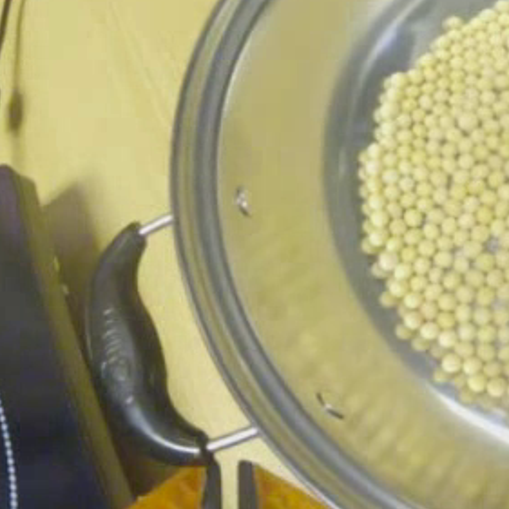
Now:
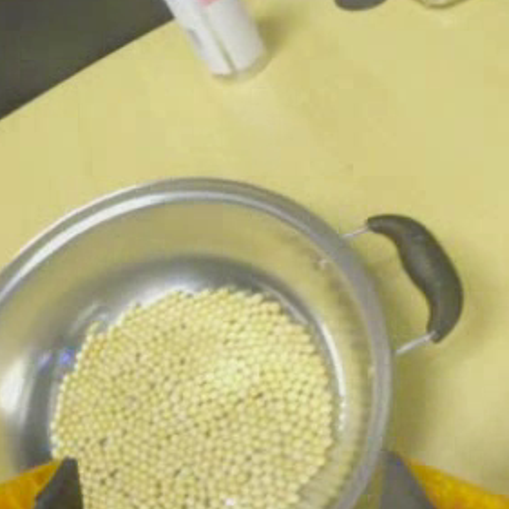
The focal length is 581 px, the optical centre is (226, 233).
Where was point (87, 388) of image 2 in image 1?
[419, 160]
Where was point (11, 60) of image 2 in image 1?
out of view
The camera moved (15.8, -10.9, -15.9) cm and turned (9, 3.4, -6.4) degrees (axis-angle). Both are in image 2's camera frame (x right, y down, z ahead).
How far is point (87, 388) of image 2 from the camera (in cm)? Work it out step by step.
Match in image 1: (419, 160)
Lens distortion: too large to triangulate
Depth by eye ~ 37.5 cm
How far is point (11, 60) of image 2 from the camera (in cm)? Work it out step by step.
Match in image 1: out of view, so can't triangulate
Depth by eye ~ 59.4 cm
